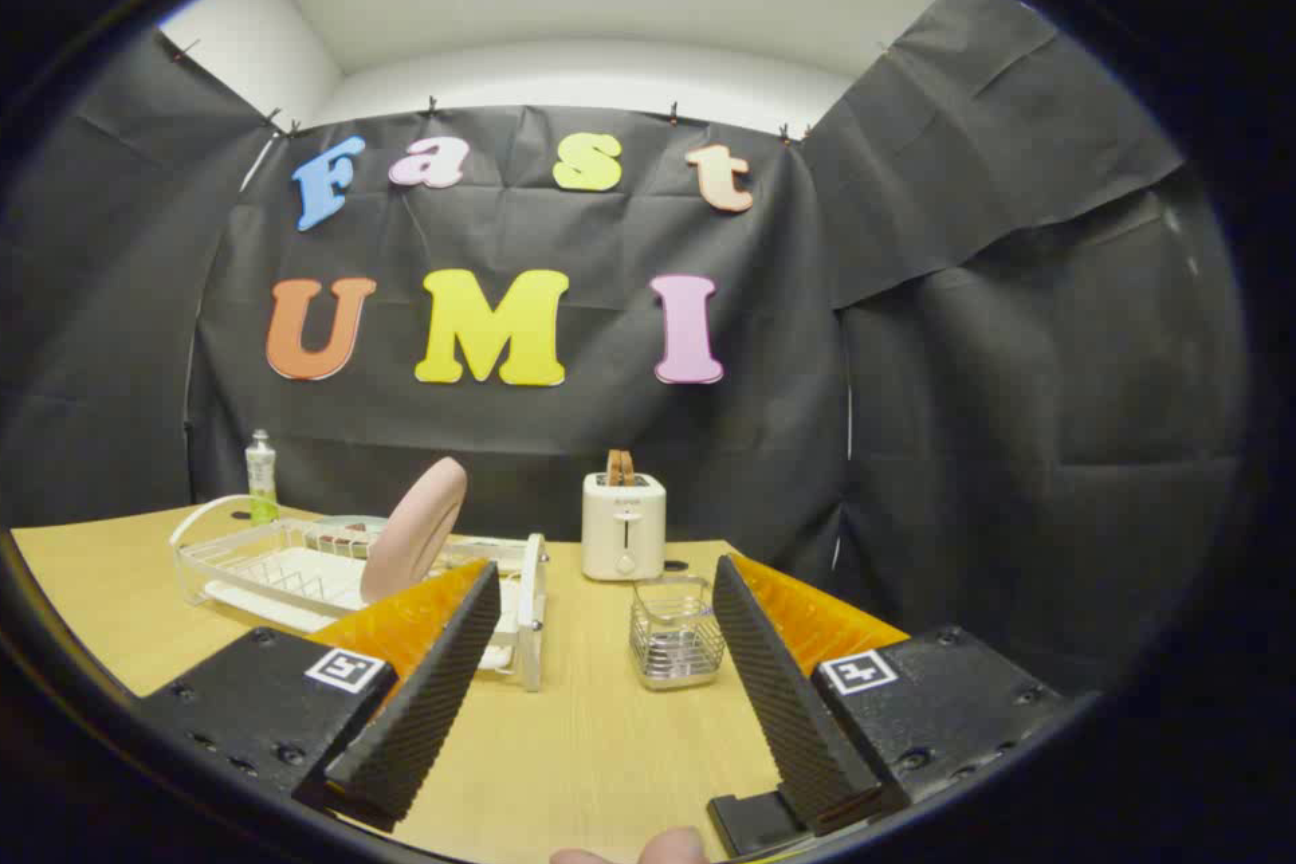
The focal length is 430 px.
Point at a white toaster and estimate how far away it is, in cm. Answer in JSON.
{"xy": [623, 548], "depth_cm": 59.4}
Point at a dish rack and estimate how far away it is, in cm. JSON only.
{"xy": [283, 568], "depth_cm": 42.4}
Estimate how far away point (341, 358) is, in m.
0.884
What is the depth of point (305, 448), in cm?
84.6
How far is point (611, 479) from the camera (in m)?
0.690
